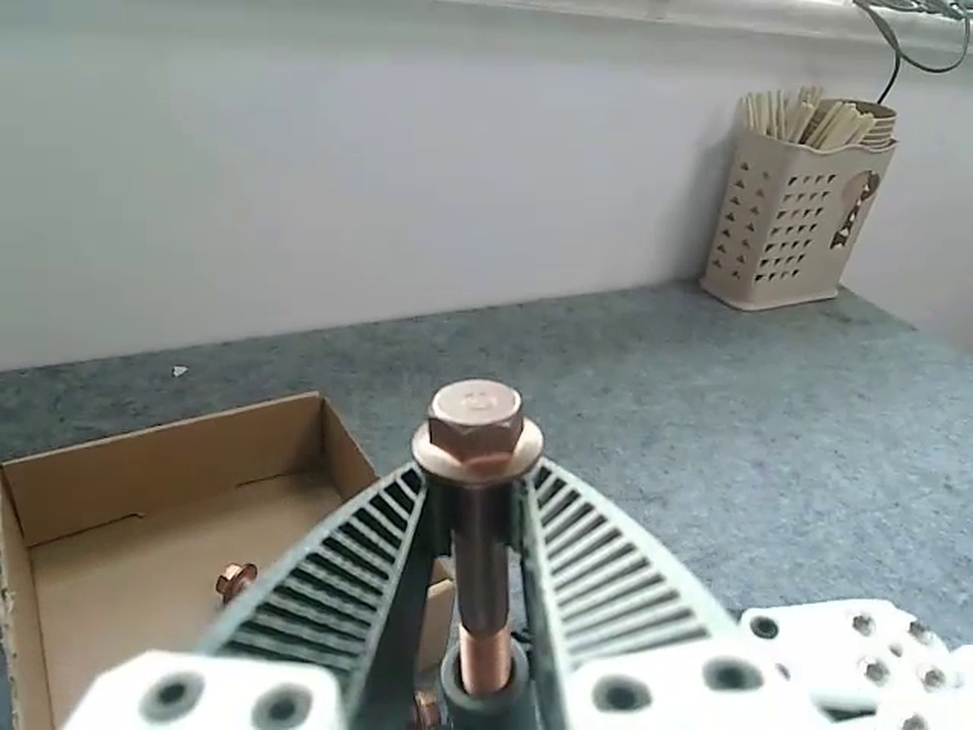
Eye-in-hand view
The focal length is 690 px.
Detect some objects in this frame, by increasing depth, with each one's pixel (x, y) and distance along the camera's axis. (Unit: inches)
- brown cardboard box: [113, 551]; 13.2 in
- beige plastic basket: [792, 216]; 23.6 in

